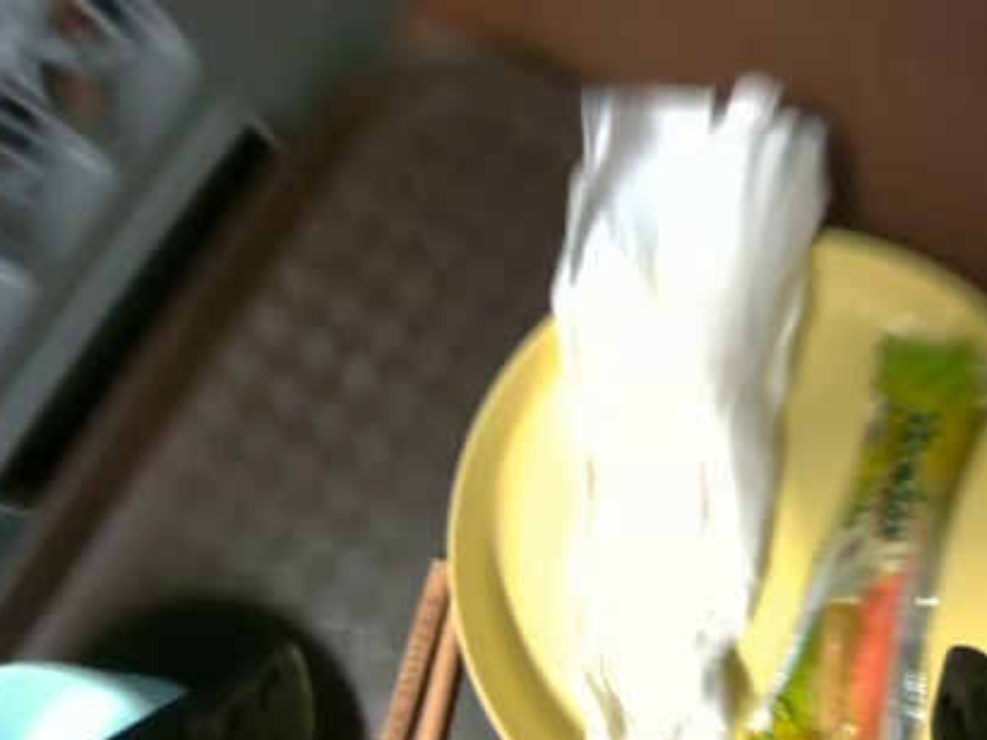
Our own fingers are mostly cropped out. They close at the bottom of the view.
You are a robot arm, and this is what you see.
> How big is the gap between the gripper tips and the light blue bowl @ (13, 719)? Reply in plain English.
The distance separating the light blue bowl from the fingertips is 8.5 inches.
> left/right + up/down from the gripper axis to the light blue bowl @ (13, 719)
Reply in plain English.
The in-plane displacement from the gripper axis to the light blue bowl @ (13, 719) amounts to 6.7 inches left and 3.8 inches down.
